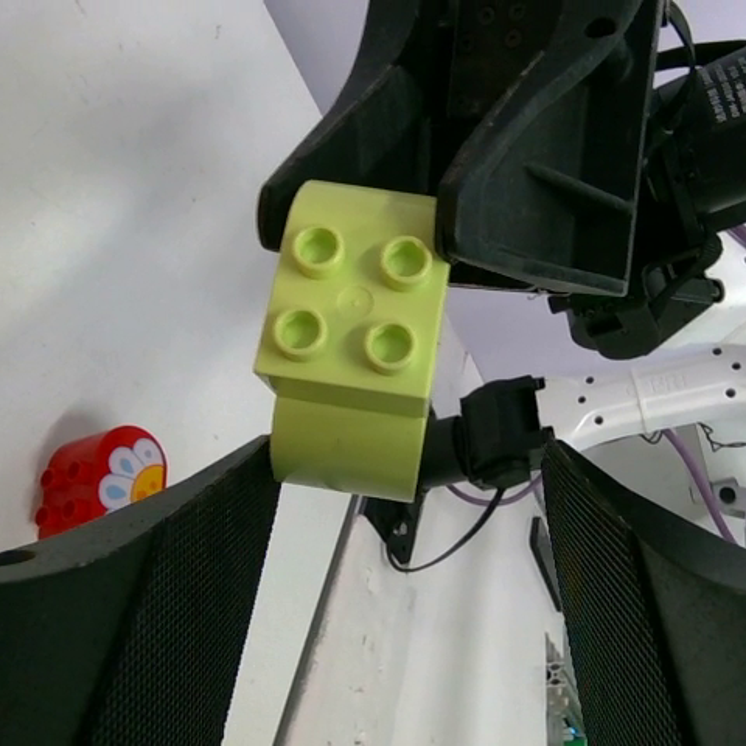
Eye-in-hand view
Is 1 inch more than the distance from the fingertips to the yellow-green lego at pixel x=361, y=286? Reply YES or NO.
NO.

